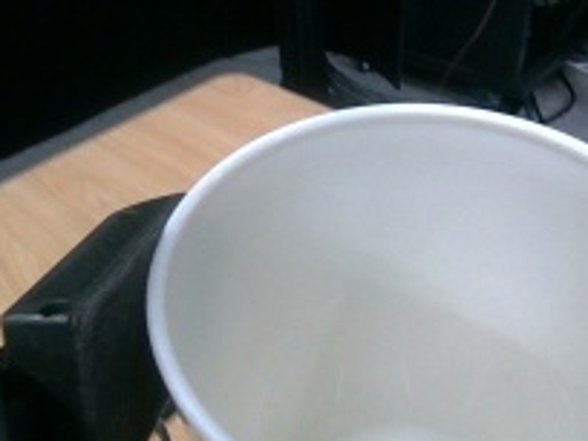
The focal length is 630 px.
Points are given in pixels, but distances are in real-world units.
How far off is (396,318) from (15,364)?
0.080 meters

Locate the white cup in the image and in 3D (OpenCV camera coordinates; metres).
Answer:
(442,338), at (0.032, 0.025, 0.131)

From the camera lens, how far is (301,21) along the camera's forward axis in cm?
141.3

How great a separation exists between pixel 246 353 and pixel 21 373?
1.75 inches

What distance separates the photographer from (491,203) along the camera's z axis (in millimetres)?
109

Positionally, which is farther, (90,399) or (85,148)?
(85,148)

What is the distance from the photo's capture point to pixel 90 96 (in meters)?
1.258

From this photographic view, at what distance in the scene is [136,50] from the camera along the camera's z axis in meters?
1.283

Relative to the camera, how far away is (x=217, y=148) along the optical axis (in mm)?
479

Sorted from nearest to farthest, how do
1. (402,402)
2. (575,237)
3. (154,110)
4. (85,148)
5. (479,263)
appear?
(575,237) → (479,263) → (402,402) → (85,148) → (154,110)

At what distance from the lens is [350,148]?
0.104m

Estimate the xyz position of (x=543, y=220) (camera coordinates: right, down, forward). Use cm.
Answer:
(4.2, 0.0, 10.2)

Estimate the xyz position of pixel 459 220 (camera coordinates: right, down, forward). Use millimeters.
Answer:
(31, 0, 115)

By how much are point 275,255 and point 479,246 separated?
0.128 ft

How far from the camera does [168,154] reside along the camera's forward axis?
0.477m

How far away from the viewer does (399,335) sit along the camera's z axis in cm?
13.3

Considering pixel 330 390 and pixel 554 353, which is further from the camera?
pixel 330 390

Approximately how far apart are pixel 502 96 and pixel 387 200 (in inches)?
56.98
